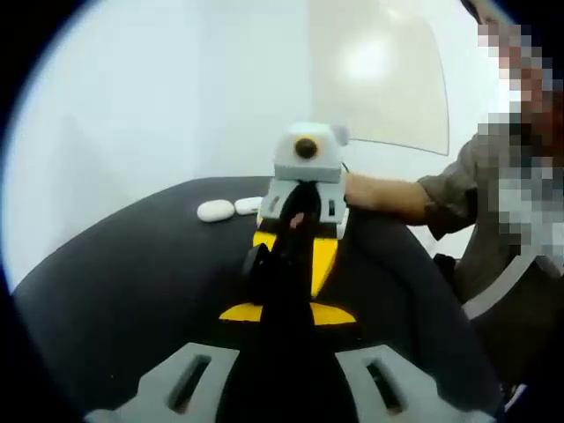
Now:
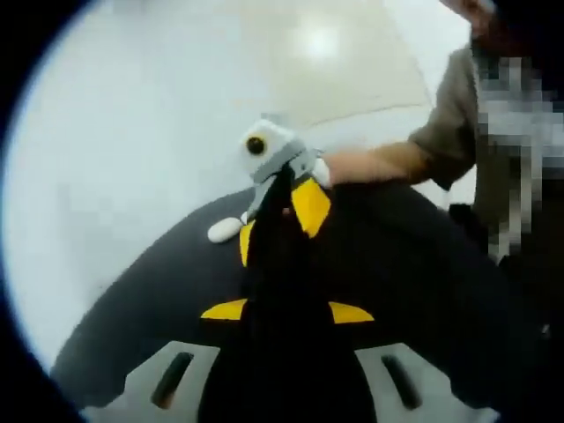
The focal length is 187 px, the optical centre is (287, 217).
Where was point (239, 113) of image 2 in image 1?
[265, 102]
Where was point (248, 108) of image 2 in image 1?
[275, 100]
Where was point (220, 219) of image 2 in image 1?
[215, 199]
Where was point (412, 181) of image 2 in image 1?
[410, 222]
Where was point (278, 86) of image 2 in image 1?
[311, 89]
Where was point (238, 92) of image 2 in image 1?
[272, 81]
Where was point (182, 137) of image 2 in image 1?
[203, 106]
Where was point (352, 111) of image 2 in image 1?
[374, 137]
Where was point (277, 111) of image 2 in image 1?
[302, 113]
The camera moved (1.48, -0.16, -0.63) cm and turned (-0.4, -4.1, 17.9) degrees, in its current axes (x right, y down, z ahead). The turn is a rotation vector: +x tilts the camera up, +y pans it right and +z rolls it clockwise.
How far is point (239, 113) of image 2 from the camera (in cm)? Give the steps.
Match in image 1: (265, 102)
Lens distortion: too large to triangulate
Depth ≈ 61.6 cm
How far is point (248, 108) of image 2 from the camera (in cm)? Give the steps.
Match in image 1: (275, 100)
Lens distortion: too large to triangulate
Depth ≈ 60.6 cm
